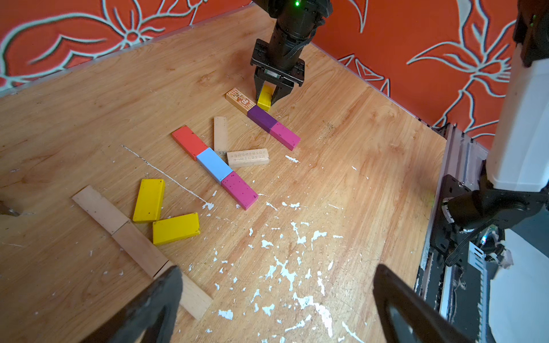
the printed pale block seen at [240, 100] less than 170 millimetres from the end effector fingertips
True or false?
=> False
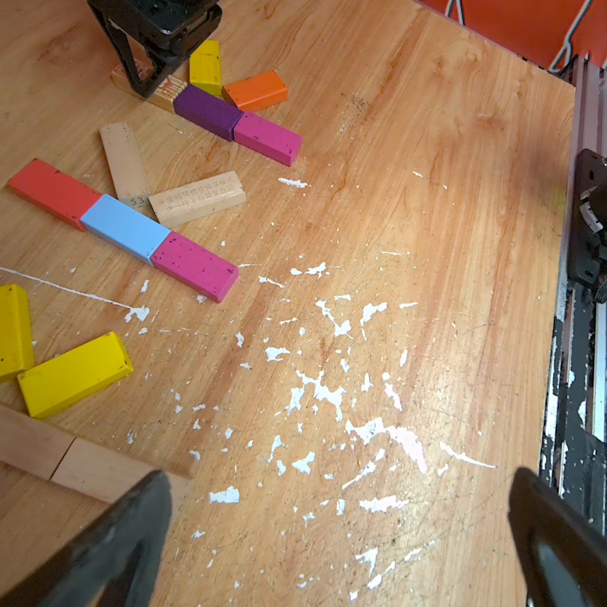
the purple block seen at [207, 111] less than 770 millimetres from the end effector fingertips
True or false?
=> True
